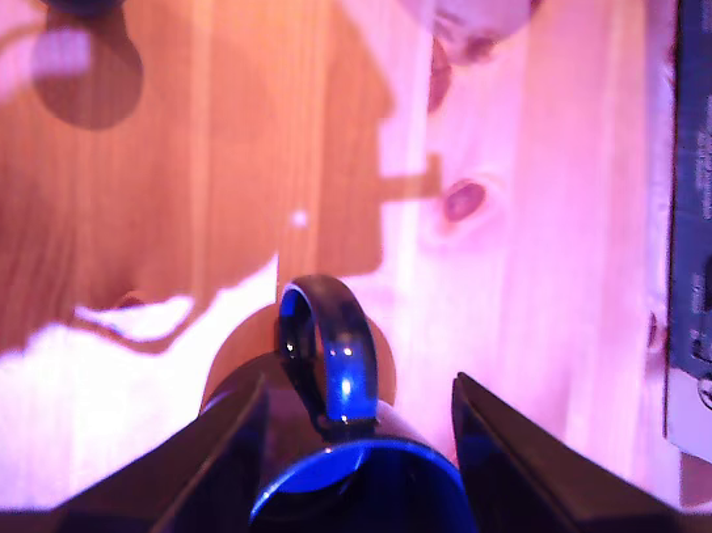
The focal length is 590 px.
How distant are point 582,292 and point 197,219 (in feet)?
0.669

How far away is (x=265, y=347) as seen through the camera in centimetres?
25.8

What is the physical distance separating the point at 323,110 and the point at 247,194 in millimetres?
49

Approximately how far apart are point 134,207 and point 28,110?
4.9 cm

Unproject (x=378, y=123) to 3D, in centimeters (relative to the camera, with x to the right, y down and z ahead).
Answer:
(1.0, -6.4, 26.5)

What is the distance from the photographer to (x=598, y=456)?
1.123ft

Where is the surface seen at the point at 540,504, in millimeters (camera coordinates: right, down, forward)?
(26, 34, 85)

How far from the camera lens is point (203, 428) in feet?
0.335

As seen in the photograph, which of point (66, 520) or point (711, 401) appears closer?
point (66, 520)

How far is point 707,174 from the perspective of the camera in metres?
0.304

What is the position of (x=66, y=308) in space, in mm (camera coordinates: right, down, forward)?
(-111, 16, 229)

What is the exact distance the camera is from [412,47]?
0.266 metres

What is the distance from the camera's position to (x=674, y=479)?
36.5cm

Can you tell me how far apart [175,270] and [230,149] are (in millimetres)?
54

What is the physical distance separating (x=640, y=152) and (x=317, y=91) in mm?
178

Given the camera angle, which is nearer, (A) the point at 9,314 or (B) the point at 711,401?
(A) the point at 9,314

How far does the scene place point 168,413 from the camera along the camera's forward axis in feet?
0.811

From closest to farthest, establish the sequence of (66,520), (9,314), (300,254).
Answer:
(66,520) < (9,314) < (300,254)

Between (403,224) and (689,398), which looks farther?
(689,398)

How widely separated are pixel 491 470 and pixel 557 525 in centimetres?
2.5

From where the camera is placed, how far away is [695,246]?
0.316 metres

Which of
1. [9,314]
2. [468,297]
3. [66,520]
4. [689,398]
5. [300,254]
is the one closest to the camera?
[66,520]

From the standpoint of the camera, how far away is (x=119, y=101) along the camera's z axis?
22.6cm
